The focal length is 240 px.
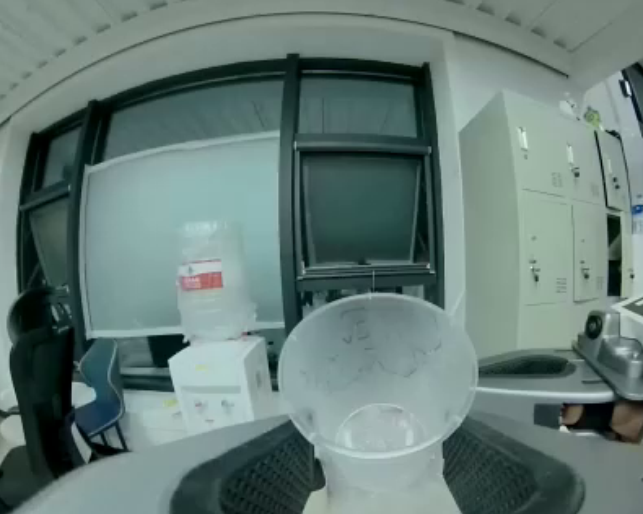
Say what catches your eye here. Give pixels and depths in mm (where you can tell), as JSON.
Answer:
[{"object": "water dispenser", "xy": [220, 378]}, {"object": "cup", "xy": [378, 378], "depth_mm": 103}]

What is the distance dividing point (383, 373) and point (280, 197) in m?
1.420

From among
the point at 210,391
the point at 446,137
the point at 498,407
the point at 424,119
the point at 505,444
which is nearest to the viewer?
the point at 505,444

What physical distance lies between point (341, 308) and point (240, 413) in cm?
95.7

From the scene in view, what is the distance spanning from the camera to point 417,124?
166.0cm

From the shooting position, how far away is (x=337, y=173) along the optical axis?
5.276ft

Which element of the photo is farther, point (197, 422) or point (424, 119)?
point (424, 119)

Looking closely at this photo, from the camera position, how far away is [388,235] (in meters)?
1.658

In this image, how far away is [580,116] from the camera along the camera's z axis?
2.595ft

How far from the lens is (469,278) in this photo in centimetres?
107.5

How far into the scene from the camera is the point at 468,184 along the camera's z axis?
1084 millimetres

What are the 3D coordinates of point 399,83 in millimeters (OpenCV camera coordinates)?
(536, -1370, 1678)

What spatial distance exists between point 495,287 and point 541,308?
8.26 inches

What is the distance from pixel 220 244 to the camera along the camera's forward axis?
88.8cm

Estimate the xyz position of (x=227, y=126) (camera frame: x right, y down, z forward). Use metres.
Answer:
(-0.685, -0.923, 1.677)

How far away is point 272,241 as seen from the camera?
153.1 centimetres

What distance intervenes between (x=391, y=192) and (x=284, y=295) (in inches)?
38.18

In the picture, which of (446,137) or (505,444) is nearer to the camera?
(505,444)
